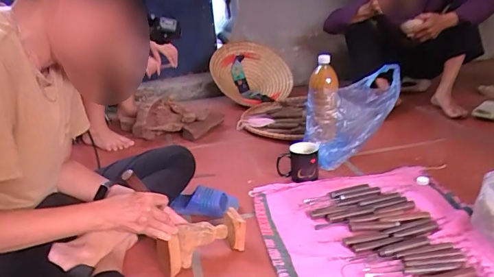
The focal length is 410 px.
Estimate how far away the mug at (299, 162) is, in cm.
116.7
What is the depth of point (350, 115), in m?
1.136
